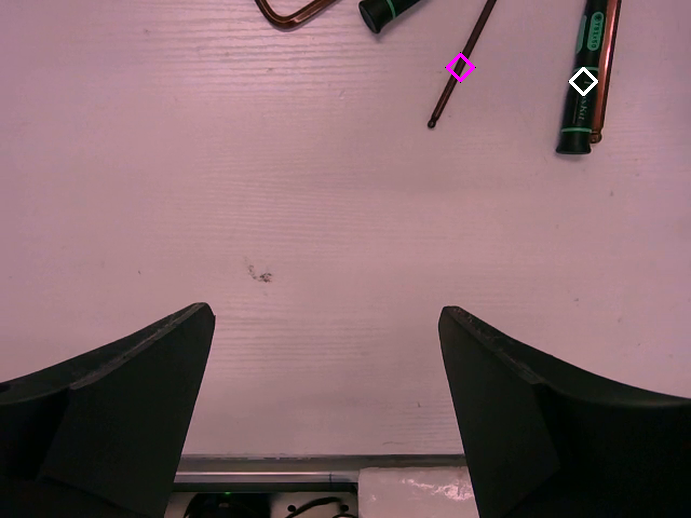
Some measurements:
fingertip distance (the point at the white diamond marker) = 21.7 cm
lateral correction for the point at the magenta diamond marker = right
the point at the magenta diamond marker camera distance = 25.1 cm
